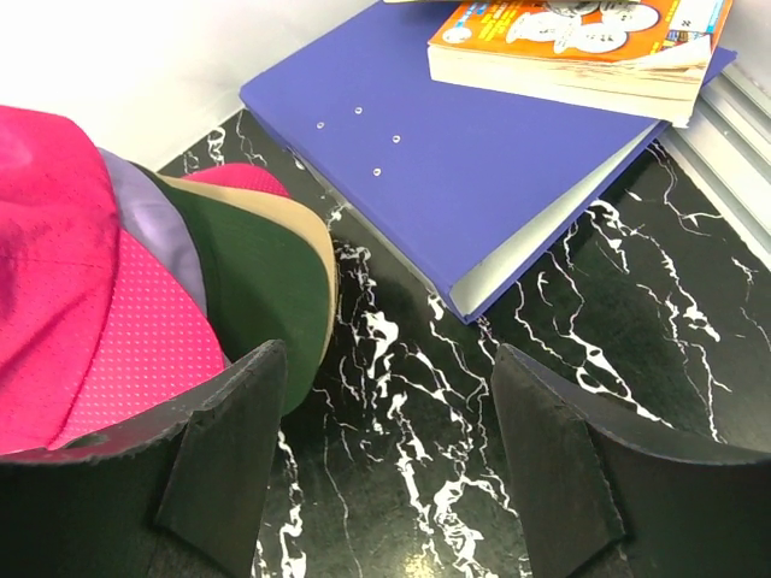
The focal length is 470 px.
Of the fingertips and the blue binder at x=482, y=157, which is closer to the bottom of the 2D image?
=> The fingertips.
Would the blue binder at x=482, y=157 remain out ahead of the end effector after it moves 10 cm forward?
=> Yep.
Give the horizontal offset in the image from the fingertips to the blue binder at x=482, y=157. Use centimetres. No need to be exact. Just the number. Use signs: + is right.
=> 7
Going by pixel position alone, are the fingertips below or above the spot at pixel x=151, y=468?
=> Above.
